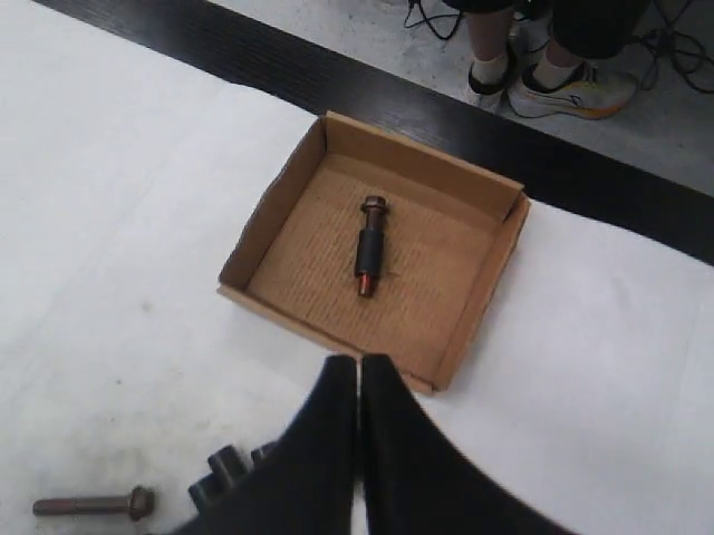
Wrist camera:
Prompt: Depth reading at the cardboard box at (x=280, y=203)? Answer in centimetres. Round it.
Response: 41

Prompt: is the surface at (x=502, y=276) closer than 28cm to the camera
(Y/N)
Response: N

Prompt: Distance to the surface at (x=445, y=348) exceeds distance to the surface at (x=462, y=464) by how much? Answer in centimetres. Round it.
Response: 31

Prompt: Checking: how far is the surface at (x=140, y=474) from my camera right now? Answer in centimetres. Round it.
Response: 36

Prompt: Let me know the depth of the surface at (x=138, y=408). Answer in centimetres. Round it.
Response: 38

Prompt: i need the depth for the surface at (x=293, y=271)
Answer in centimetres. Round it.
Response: 41

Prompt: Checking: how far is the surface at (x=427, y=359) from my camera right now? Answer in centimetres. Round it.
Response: 38

